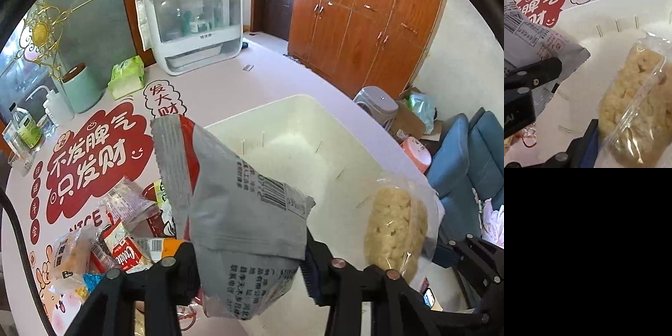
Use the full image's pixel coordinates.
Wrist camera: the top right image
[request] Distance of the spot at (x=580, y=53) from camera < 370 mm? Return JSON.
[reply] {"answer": true}
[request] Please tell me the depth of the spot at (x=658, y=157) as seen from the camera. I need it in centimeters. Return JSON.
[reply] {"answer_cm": 9.8}
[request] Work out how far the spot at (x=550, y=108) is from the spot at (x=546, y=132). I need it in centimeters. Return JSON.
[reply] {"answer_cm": 4.0}
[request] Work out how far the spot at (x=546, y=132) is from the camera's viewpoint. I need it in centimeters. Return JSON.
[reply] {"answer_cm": 22.0}
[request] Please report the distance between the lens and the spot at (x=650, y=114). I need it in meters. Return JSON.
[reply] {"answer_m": 0.095}
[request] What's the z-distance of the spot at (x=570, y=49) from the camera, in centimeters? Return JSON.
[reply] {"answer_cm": 14.9}
